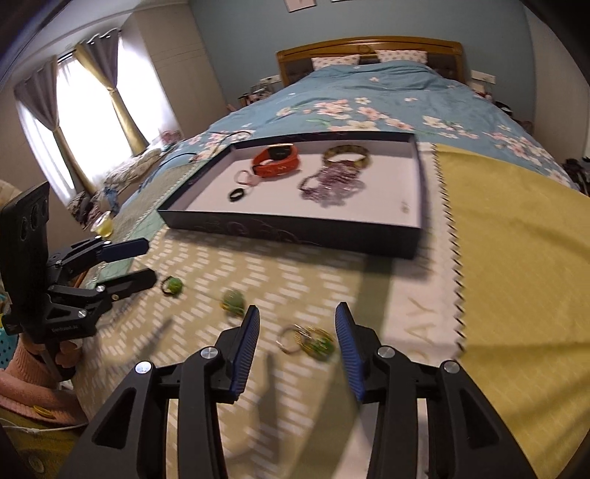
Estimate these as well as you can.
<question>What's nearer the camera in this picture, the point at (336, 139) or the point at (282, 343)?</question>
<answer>the point at (282, 343)</answer>
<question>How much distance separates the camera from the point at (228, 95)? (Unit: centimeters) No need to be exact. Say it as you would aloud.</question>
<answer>two hundred thirty-two centimetres</answer>
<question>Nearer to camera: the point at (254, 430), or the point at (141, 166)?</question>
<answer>the point at (254, 430)</answer>
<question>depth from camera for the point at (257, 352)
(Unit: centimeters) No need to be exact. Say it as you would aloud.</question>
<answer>fourteen centimetres</answer>
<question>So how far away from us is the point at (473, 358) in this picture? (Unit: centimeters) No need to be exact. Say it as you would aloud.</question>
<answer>nine centimetres</answer>
